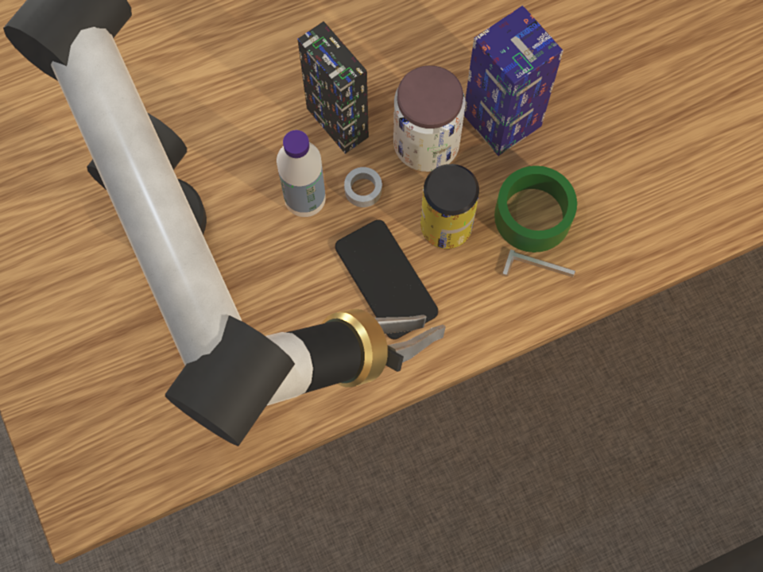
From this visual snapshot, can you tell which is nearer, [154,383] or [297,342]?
[297,342]

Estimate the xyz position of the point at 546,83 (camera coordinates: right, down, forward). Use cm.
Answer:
(19.8, -24.3, 141.9)

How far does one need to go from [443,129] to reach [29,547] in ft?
4.40

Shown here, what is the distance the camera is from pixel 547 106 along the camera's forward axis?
1.49 metres

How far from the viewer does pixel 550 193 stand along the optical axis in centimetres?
151.4

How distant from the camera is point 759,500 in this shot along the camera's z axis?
2.31 m

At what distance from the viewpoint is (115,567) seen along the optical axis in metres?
2.27

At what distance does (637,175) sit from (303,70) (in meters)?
0.45

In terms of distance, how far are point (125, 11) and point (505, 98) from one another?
0.51m

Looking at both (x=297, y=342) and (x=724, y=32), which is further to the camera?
(x=724, y=32)

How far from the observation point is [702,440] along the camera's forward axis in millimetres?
2346

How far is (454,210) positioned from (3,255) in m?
0.58

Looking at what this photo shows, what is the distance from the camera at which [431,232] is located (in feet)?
4.78

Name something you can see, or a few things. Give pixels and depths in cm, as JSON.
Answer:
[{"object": "phone", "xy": [385, 274], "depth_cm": 147.5}, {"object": "box", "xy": [335, 86], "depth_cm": 137.9}]

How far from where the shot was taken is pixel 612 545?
2.28m

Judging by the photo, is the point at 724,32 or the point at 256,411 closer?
the point at 256,411

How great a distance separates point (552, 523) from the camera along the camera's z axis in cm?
229.5

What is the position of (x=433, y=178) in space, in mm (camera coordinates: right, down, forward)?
(61, -127, 1392)
